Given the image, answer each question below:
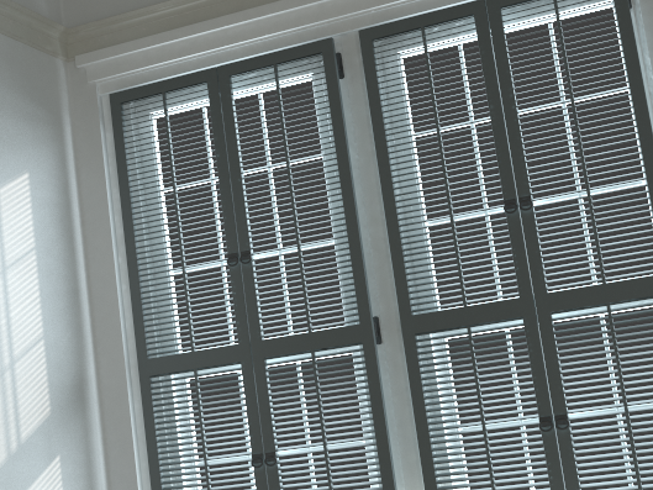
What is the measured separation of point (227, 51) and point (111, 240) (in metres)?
0.79

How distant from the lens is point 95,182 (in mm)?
3958

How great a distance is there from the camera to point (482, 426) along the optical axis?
3.47m

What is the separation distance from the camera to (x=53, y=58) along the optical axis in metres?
3.97

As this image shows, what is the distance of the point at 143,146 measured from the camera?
3953 mm

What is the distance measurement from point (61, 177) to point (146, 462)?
1.04 m

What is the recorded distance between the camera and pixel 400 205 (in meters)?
3.59

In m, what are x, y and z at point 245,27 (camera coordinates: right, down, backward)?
(-0.28, -0.75, -3.79)

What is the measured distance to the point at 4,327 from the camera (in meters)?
3.43

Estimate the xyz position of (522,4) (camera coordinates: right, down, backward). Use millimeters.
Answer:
(618, -758, -3433)

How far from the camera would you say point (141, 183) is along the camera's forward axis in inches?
155

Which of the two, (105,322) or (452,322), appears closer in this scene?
(452,322)

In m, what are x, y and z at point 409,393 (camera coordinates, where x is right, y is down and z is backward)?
(0.27, 0.47, -3.50)

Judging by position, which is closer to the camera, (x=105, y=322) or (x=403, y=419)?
(x=403, y=419)

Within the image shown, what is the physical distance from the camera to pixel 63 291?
3.76 meters

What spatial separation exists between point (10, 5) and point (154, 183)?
771mm

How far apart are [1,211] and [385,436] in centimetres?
142

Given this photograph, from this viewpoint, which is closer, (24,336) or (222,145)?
(24,336)

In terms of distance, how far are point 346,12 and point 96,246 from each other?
1.21 m

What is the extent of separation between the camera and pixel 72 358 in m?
3.74

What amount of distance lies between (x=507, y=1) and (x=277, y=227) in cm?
107
